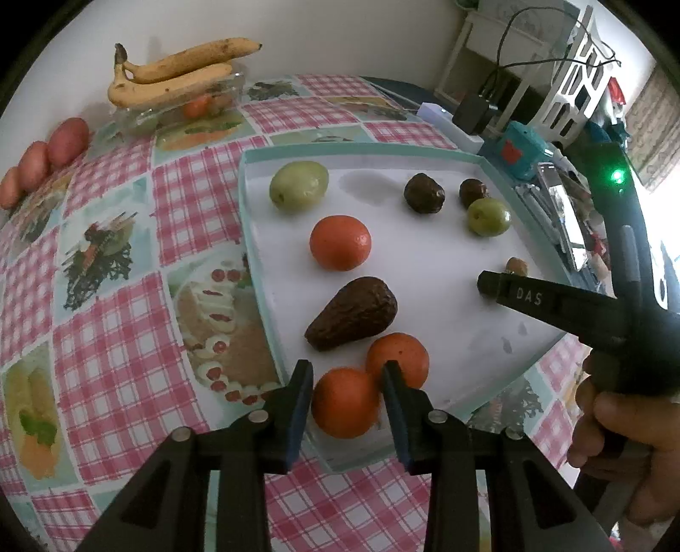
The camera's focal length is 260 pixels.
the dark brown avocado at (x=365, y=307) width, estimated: 1.1 in.
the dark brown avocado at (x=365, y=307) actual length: 2.1 in.
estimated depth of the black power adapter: 10.9 in.
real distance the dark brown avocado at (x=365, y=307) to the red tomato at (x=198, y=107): 13.1 in.
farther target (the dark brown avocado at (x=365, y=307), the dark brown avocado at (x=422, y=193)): The dark brown avocado at (x=422, y=193).
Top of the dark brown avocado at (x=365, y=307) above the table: 1.3 in.
